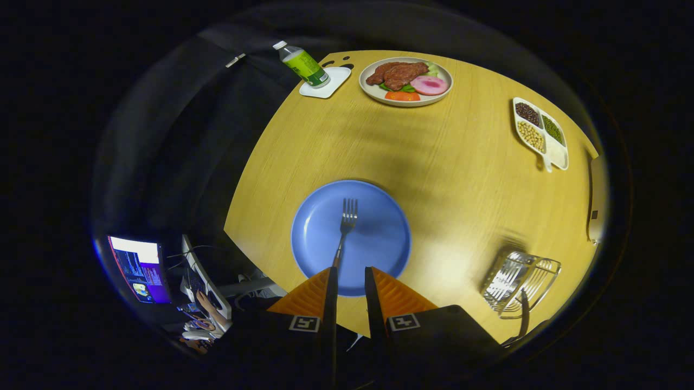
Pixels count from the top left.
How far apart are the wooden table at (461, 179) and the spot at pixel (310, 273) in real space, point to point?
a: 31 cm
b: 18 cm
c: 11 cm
a
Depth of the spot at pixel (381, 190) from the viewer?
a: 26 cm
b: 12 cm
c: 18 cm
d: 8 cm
a
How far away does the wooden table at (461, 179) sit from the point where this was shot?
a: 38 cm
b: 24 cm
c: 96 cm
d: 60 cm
b
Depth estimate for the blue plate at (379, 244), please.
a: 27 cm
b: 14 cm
a
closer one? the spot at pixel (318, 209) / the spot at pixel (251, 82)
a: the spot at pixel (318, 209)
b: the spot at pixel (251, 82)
a
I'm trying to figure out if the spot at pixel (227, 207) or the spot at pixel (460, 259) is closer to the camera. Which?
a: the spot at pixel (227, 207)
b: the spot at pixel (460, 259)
b
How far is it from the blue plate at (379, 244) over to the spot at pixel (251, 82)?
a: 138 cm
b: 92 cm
b
